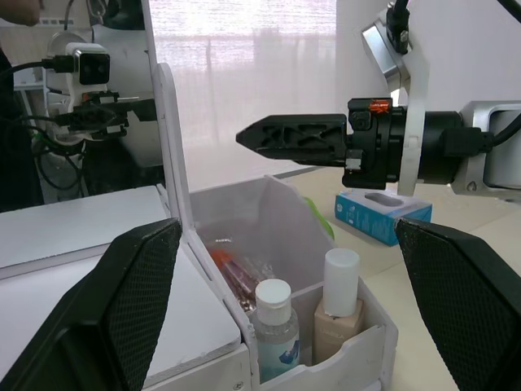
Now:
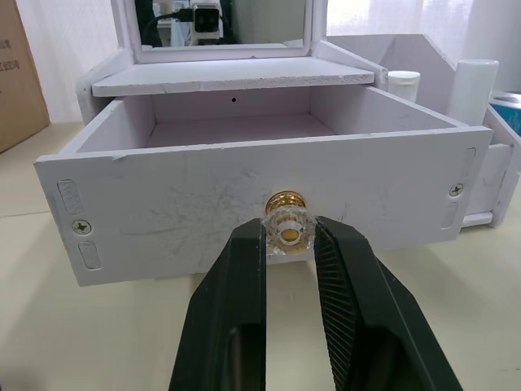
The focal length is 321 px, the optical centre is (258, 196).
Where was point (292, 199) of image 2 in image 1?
out of view
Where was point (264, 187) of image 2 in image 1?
out of view
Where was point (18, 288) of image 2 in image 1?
out of view
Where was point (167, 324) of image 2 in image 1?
out of view
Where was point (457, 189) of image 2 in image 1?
out of view
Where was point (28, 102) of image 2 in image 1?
out of view
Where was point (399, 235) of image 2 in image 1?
out of view
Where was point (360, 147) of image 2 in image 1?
out of view
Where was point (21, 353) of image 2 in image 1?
out of view
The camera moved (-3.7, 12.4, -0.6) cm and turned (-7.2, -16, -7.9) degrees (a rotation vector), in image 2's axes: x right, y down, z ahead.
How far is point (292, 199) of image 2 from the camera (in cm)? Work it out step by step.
Same point in image 1: out of view, so can't triangulate
Estimated depth ≈ 10.8 cm
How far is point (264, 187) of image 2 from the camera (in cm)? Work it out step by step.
Same point in image 1: out of view, so can't triangulate
Estimated depth ≈ 10.7 cm
